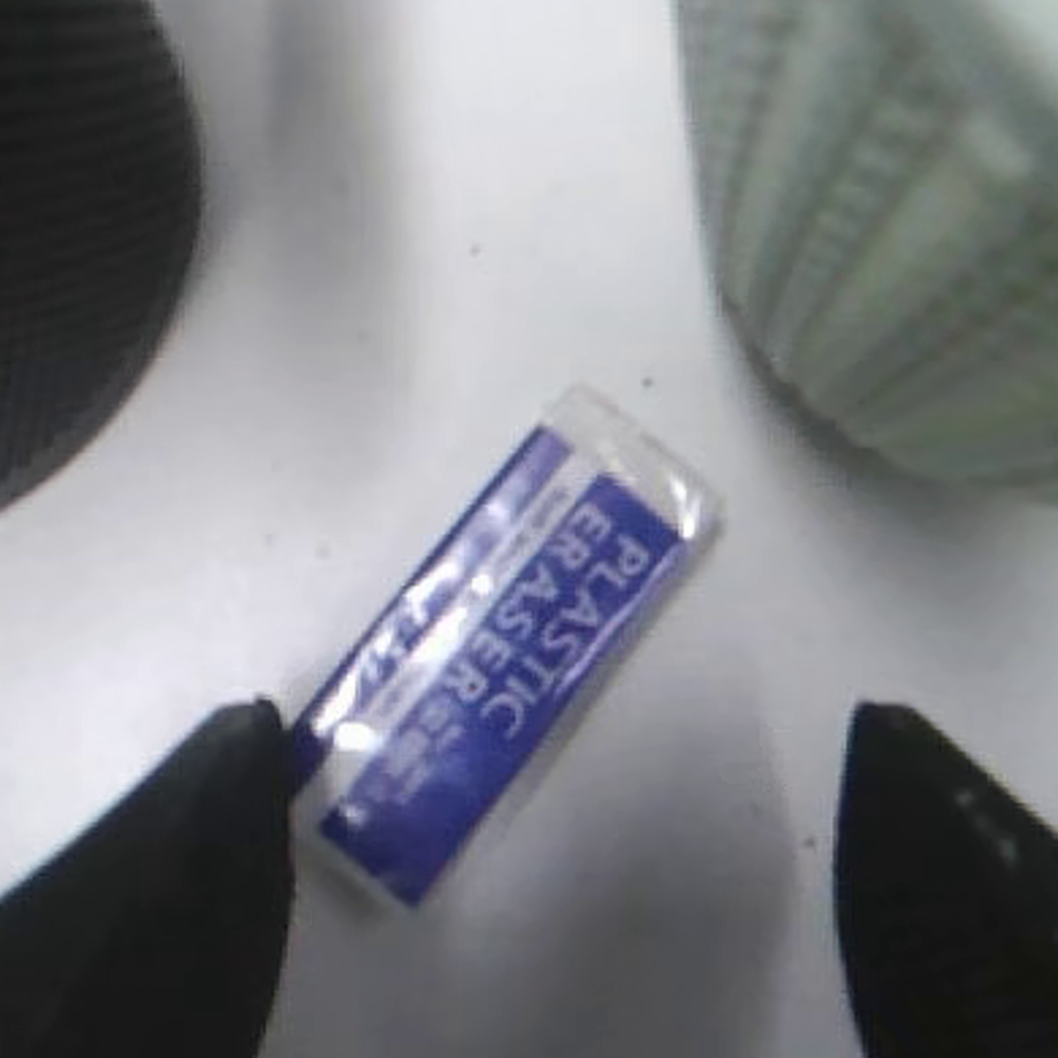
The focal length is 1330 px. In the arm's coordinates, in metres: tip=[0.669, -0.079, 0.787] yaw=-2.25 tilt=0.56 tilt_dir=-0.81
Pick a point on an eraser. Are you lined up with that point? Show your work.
Eraser: pixel (511, 638)
Where the gripper would land: (543, 781)
Error right in the picture ~ -0.003 m
Error up in the picture ~ 0.014 m
Picture right, in the arm's axes = (cos(yaw), sin(yaw)) = (cos(-2.25), sin(-2.25)) = (-0.628, -0.778)
Picture up, in the arm's axes = (-sin(yaw), cos(yaw)) = (0.778, -0.628)
Move = error right * picture right + error up * picture up = -0.003 * (-0.628, -0.778) + 0.014 * (0.778, -0.628) = (0.013, -0.006) m
New position = tip + move = (0.669, -0.079) + (0.013, -0.006) = (0.682, -0.085) m
Length of the move = sqrt(0.013**2 + (-0.006)**2) = 0.014 m
Lined up (within 0.02 m)? 0.014 < 0.02, so yes
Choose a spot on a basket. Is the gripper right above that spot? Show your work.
Basket: pixel (967, 248)
Where the gripper would land: (543, 781)
Error right in the picture ~ 0.013 m
Error up in the picture ~ 0.030 m
Picture right, in the arm's axes = (cos(yaw), sin(yaw)) = (cos(-2.25), sin(-2.25)) = (-0.628, -0.778)
Picture up, in the arm's axes = (-sin(yaw), cos(yaw)) = (0.778, -0.628)
Move = error right * picture right + error up * picture up = 0.013 * (-0.628, -0.778) + 0.030 * (0.778, -0.628) = (0.015, -0.029) m
New position = tip + move = (0.669, -0.079) + (0.015, -0.029) = (0.684, -0.108) m
Length of the move = sqrt(0.015**2 + (-0.029)**2) = 0.033 m
Lined up (within 0.02 m)? 0.033 >= 0.02, so no
